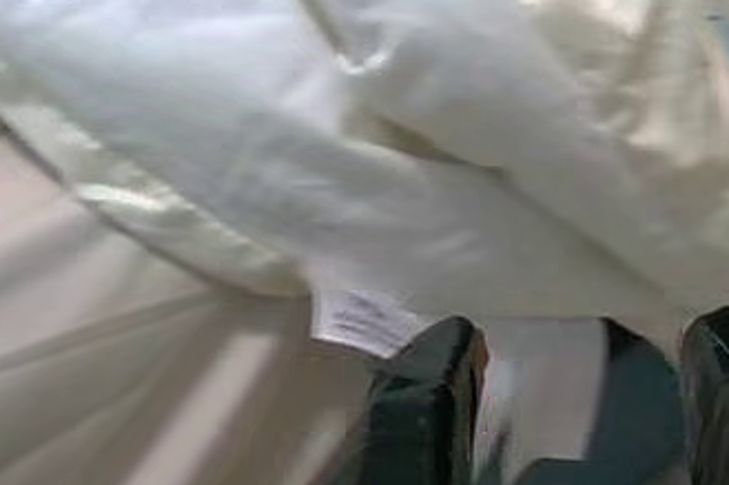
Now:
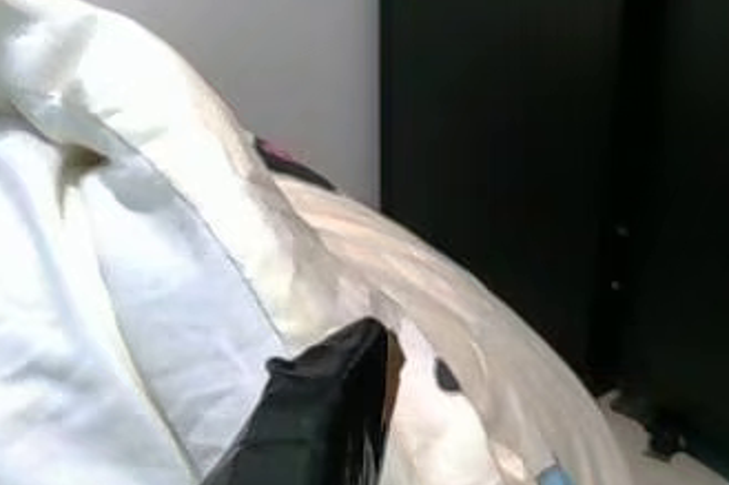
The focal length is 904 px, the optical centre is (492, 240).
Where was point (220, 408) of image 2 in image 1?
out of view
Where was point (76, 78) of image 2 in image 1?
out of view
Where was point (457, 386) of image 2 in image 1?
out of view
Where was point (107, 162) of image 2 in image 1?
out of view
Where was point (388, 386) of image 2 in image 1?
on the gripper
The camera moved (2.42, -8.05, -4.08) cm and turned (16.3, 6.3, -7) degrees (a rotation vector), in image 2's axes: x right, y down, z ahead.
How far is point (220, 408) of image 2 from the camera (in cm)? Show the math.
In image 1: out of view, so can't triangulate
Depth ≈ 30.6 cm
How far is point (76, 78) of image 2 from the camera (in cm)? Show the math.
In image 1: out of view, so can't triangulate
Depth ≈ 39.2 cm
